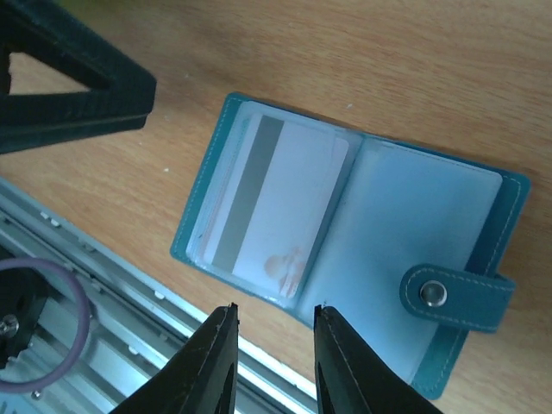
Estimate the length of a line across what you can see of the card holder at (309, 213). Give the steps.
Physical size ~ 16.0 cm
Opposite edges: (195, 183), (508, 299)
Apparent size = sqrt((508 - 195)**2 + (299 - 183)**2) = 334 px
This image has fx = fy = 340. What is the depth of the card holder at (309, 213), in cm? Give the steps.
Distance from the camera = focal length * physical size / apparent size = 340 * 16.0 / 334 = 16.3 cm
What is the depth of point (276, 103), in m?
0.19
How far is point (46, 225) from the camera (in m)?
0.25
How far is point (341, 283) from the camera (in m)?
0.16
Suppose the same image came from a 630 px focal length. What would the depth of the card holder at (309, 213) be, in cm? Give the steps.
Distance from the camera = focal length * physical size / apparent size = 630 * 16.0 / 334 = 30.2 cm
